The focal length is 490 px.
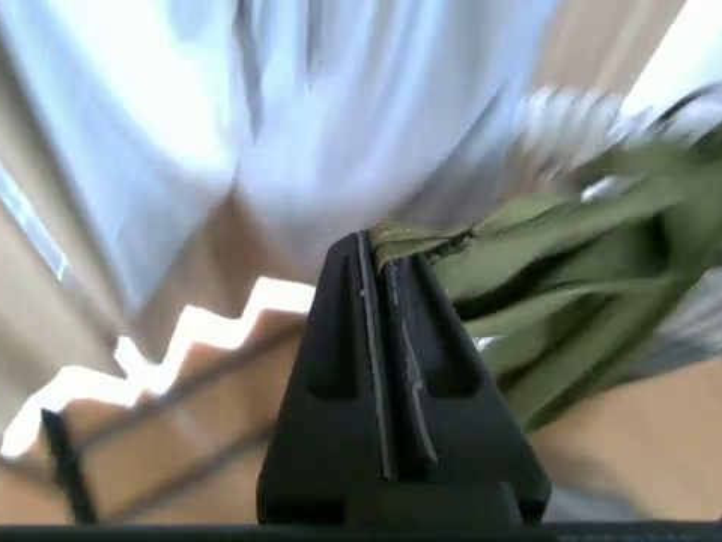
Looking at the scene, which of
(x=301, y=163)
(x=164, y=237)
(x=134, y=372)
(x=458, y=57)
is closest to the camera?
(x=458, y=57)

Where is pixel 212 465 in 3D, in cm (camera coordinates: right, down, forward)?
(-27.6, 36.0, 88.6)

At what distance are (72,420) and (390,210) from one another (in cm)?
78.0

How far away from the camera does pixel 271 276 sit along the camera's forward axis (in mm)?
1063

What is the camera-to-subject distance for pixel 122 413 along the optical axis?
36.27 inches

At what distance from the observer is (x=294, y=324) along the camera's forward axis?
1073 millimetres

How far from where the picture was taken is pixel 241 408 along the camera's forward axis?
952 millimetres

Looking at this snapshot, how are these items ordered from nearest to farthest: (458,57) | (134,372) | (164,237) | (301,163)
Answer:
(458,57), (301,163), (164,237), (134,372)

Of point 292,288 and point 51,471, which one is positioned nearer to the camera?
point 51,471

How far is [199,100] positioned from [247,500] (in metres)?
0.709

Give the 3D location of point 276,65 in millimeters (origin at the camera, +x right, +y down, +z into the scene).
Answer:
(-72, -173, 406)

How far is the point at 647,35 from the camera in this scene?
1.122m

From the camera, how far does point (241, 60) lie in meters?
0.405

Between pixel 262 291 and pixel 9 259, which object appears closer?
pixel 9 259

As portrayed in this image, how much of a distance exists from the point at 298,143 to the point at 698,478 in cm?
99.8

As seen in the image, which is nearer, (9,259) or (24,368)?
(9,259)

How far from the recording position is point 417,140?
0.452m

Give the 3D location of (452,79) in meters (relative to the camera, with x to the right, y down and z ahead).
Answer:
(0.072, -0.155, 0.396)

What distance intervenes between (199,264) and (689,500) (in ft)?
3.272

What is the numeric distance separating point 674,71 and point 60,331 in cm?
140.4

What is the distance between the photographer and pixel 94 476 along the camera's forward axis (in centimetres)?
85.4

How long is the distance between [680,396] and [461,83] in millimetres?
971

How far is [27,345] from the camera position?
79.1 cm
